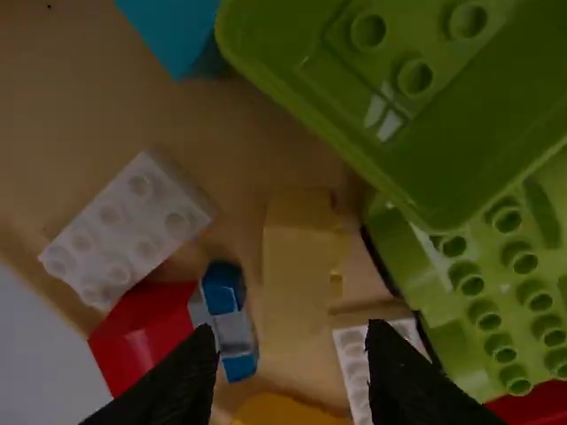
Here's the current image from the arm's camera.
Is point x=187, y=199 nearer the camera than point x=403, y=185, or is it the reverse? Use a full sentence.
Answer:
Of the two, point x=187, y=199 and point x=403, y=185, the one nearest the camera is point x=403, y=185.
5 cm — is point x=252, y=70 closer than that to the camera? Reply YES or NO.
Answer:
NO
whats closer to the camera point x=151, y=21 or point x=299, y=313
Use a full sentence.
Answer:
Of the two, point x=151, y=21 and point x=299, y=313, the one nearest the camera is point x=151, y=21.
Relative to the camera, is point x=78, y=67 farther off than point x=108, y=397? Reply YES or NO.
Answer:
NO
In the actual world, point x=187, y=199 is how far from point x=403, y=185? Use a full sentence.
Answer:
In the real scene, point x=187, y=199 and point x=403, y=185 are separated by 7.2 cm, point to point.
Can you estimate how far point x=108, y=397 is from point x=299, y=313? Use a full sentence.
Answer:
The distance separating point x=299, y=313 and point x=108, y=397 is roughly 12.9 cm.
Please determine how far apart point x=151, y=21 and point x=78, y=67 are. Use a full sentence.
Answer:
distance from point x=151, y=21 to point x=78, y=67 is roughly 5.1 cm
